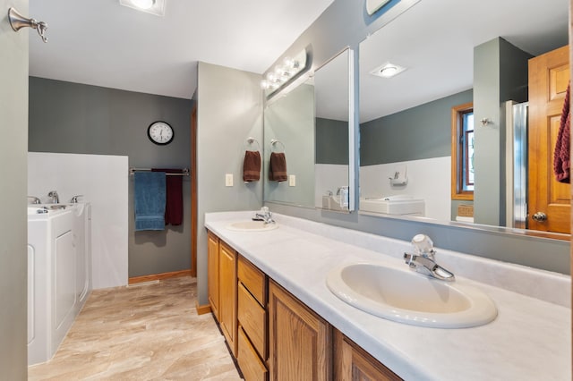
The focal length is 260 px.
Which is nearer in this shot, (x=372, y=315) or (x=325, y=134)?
(x=372, y=315)

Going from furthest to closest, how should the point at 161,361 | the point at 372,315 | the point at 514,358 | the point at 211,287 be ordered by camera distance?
the point at 211,287 → the point at 161,361 → the point at 372,315 → the point at 514,358

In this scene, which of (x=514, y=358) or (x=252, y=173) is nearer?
(x=514, y=358)

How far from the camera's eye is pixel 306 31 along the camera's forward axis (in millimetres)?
1832

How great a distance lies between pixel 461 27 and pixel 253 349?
1595 millimetres

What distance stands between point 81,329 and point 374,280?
2.33 metres

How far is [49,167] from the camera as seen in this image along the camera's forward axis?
105 inches

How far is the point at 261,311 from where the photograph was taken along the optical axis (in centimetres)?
113

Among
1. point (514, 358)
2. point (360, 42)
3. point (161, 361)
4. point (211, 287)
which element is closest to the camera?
point (514, 358)

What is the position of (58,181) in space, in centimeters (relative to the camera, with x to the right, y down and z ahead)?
(-239, -10, 269)

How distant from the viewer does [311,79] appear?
5.88ft

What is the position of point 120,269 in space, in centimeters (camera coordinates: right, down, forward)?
(-188, 89, 289)

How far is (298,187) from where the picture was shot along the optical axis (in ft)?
6.51

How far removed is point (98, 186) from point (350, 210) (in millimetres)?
2824

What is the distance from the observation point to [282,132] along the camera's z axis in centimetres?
221

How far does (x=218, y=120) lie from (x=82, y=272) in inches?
76.4

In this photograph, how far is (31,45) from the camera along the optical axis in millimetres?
2062

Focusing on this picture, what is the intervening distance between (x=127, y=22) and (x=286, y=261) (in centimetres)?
194

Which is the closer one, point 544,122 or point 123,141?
point 544,122

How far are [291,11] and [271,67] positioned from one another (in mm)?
740

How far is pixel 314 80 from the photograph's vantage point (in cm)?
175

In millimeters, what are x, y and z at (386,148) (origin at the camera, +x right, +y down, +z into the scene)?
(485, -202, 1245)

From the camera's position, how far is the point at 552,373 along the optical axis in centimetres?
43
